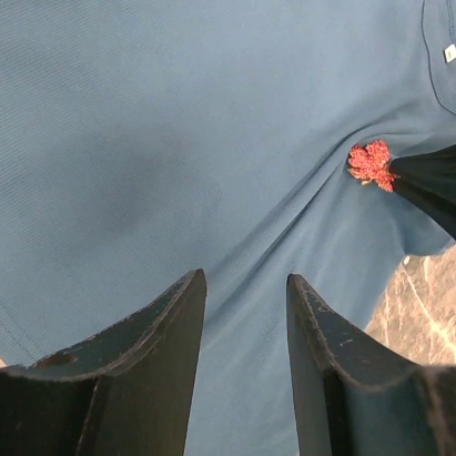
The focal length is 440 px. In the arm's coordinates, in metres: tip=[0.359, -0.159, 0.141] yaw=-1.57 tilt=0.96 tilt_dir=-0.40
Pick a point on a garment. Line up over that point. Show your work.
Garment: pixel (128, 124)
Where the gripper would land: (149, 254)
Offset right in the image ≈ -0.014 m
Offset up in the image ≈ 0.075 m
Image right, in the arm's axes = (cos(yaw), sin(yaw)) = (cos(-1.57), sin(-1.57)) = (0.001, -1.000)
Image up, in the arm's axes = (-sin(yaw), cos(yaw)) = (1.000, 0.001)
Move = offset right × image right + offset up × image up = -0.014 × (0.001, -1.000) + 0.075 × (1.000, 0.001) = (0.075, 0.014) m
New position = tip + move = (0.359, -0.159) + (0.075, 0.014) = (0.434, -0.145) m
Length of the move = √(0.075² + 0.014²) = 0.076 m
Already lined up (within 0.02 m)? 0.076 ≥ 0.02, so no
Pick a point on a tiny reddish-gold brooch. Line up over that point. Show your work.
Tiny reddish-gold brooch: pixel (370, 160)
Where the gripper would land: (149, 254)
Offset right in the image ≈ 0.159 m
Offset up in the image ≈ 0.066 m
Image right, in the arm's axes = (cos(yaw), sin(yaw)) = (cos(-1.57), sin(-1.57)) = (0.001, -1.000)
Image up, in the arm's axes = (-sin(yaw), cos(yaw)) = (1.000, 0.001)
Move = offset right × image right + offset up × image up = 0.159 × (0.001, -1.000) + 0.066 × (1.000, 0.001) = (0.066, -0.159) m
New position = tip + move = (0.359, -0.159) + (0.066, -0.159) = (0.425, -0.318) m
Length of the move = √(0.066² + (-0.159)²) = 0.172 m
Already lined up (within 0.02 m)? 0.172 ≥ 0.02, so no
